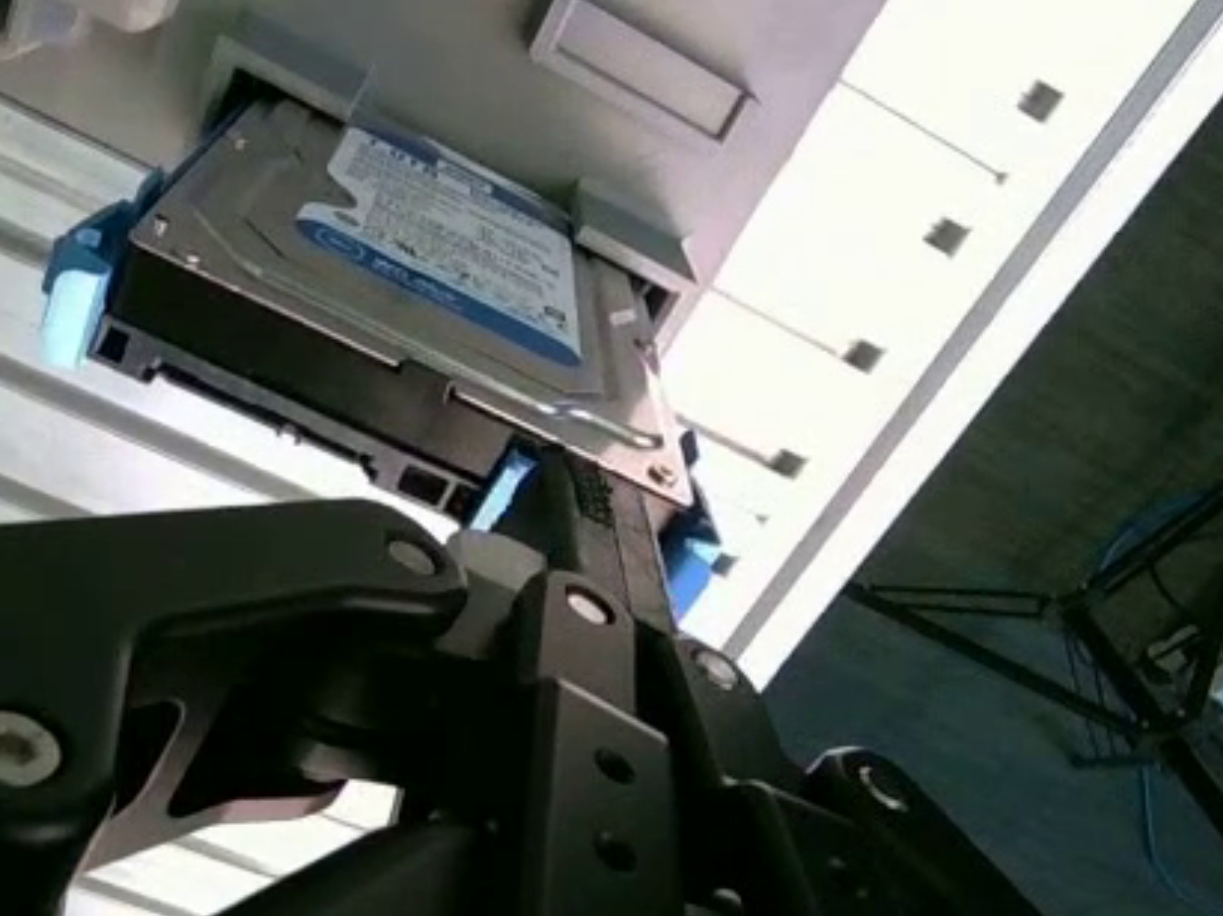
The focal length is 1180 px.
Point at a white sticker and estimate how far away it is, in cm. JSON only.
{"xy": [438, 227], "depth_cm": 24.6}
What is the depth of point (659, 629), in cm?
13.8
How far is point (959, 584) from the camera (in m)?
1.31
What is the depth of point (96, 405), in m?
0.36
